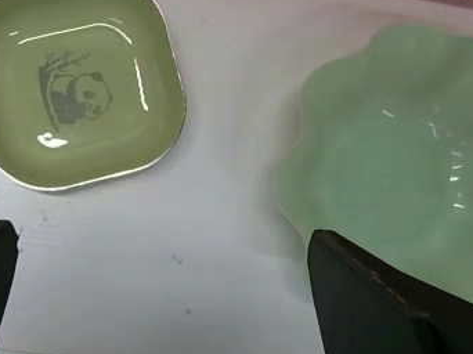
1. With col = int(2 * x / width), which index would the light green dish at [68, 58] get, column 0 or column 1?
column 0
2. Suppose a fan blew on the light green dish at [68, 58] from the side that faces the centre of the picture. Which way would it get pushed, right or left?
left
